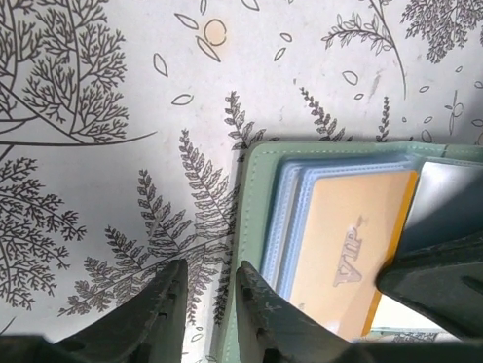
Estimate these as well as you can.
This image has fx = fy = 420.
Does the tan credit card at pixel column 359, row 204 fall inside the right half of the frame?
Yes
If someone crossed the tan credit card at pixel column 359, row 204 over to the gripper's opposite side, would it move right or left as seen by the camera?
Left
